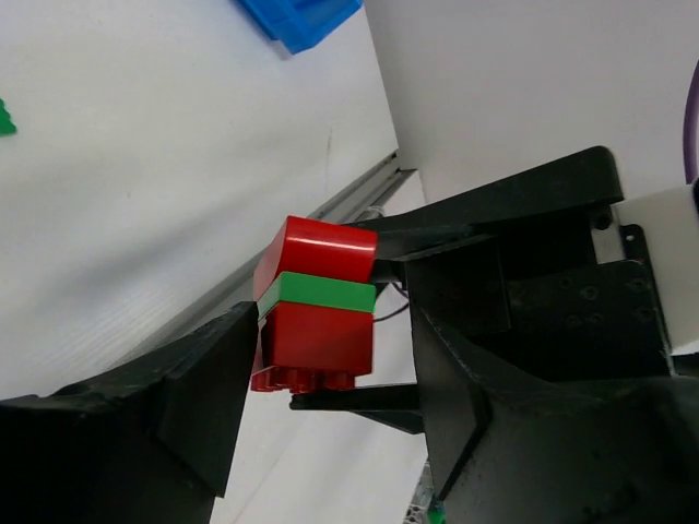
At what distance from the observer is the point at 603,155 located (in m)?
0.151

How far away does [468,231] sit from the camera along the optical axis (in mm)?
169

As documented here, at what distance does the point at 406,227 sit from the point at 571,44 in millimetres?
656

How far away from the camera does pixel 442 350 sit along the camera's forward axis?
99 mm

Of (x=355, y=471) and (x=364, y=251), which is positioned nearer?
(x=364, y=251)

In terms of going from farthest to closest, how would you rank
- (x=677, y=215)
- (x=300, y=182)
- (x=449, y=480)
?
(x=300, y=182), (x=677, y=215), (x=449, y=480)

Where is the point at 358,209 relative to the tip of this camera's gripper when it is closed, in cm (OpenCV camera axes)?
(2.1, -10.6, 52.9)

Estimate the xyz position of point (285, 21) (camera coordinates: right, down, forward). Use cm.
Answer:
(-6.9, -26.3, 45.7)

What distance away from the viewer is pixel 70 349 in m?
0.304

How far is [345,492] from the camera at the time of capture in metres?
0.605

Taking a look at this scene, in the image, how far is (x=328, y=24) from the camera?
0.467 meters

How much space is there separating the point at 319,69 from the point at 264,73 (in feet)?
0.401

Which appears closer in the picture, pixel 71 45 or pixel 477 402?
pixel 477 402

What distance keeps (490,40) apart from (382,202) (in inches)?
12.24

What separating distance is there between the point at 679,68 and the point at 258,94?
1.914ft

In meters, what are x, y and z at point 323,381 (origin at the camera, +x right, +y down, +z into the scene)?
(-0.008, 0.037, 0.136)

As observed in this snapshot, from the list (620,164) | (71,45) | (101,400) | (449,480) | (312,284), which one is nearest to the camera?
(101,400)

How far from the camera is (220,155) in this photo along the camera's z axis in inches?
16.95

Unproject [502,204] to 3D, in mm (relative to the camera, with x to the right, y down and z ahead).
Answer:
(58, -23, 161)

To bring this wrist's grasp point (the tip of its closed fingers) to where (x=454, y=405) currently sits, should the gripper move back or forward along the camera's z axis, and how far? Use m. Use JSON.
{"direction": "back", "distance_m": 0.063}

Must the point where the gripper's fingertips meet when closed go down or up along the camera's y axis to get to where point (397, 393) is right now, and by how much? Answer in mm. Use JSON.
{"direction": "down", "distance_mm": 27}

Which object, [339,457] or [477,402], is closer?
[477,402]

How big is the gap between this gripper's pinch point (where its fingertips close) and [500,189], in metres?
0.079

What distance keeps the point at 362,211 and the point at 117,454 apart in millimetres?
632

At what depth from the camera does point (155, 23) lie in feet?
1.220

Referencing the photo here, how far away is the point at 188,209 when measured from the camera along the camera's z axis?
1.295 feet

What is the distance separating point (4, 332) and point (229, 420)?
24.4 cm
